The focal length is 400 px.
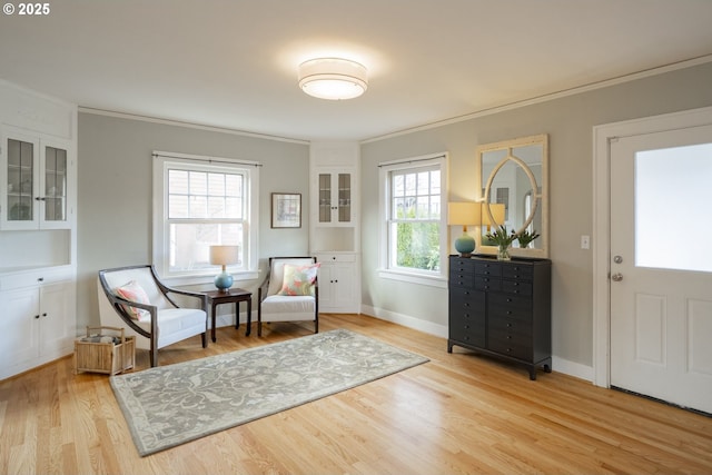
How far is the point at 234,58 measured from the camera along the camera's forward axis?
289cm

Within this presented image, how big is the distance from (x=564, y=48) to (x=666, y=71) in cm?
95

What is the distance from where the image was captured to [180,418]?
2.71 meters

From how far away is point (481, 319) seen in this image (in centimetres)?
386

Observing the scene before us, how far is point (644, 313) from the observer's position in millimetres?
3133

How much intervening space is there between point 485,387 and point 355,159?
361 centimetres

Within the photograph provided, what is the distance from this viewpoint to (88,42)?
8.70ft

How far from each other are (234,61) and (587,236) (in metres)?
3.21

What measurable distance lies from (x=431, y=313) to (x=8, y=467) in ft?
12.8

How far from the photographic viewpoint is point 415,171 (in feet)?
16.8

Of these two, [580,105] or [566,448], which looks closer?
[566,448]

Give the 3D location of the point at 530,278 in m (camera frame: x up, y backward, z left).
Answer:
(-0.36, -3.49, -1.52)

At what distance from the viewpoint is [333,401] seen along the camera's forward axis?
3.03 metres

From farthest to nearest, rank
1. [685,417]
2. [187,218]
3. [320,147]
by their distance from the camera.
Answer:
[320,147], [187,218], [685,417]

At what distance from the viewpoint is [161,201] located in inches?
183

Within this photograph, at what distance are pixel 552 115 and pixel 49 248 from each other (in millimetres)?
5038

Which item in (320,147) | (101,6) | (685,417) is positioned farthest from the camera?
(320,147)

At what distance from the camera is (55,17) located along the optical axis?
233 centimetres

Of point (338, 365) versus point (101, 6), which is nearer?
point (101, 6)

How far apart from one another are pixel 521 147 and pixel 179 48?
3065mm

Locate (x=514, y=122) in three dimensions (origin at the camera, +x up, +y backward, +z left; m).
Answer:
(1.14, -3.96, -1.57)

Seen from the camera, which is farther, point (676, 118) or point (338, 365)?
point (338, 365)

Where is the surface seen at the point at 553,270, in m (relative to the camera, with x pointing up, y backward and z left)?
(-0.31, -3.69, -1.82)
